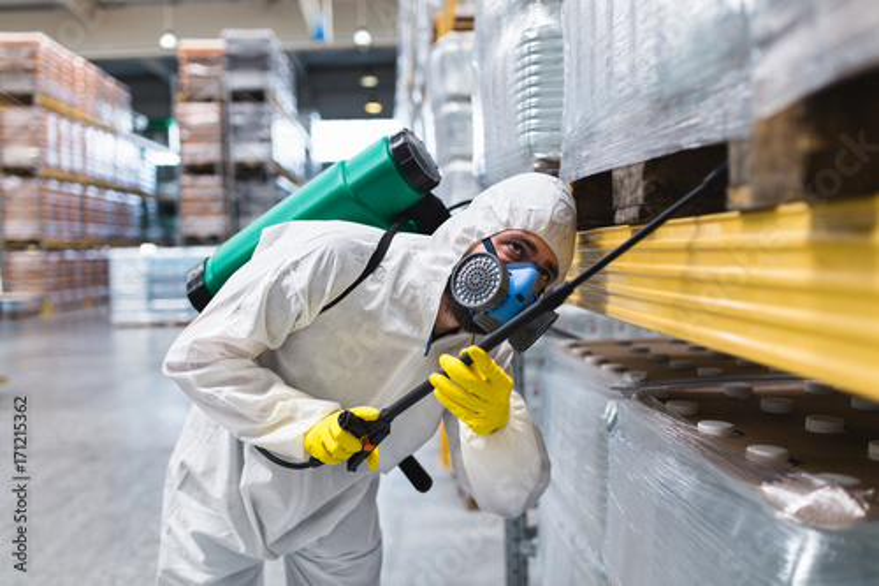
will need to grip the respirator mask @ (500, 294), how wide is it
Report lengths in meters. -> About 0.19 m.
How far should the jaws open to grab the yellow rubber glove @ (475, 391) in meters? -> About 0.11 m.
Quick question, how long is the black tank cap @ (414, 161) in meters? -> About 0.13 m.
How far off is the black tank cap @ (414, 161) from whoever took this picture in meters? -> About 2.05 m.
